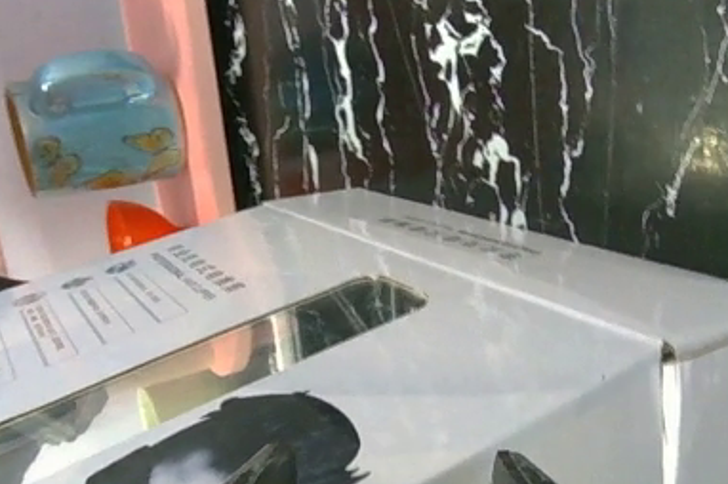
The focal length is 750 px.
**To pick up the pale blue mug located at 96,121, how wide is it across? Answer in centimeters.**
11.3

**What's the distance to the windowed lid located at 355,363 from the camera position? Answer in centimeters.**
20.9

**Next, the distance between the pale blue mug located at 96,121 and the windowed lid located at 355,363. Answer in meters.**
0.414

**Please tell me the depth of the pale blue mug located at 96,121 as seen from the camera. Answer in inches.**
20.8

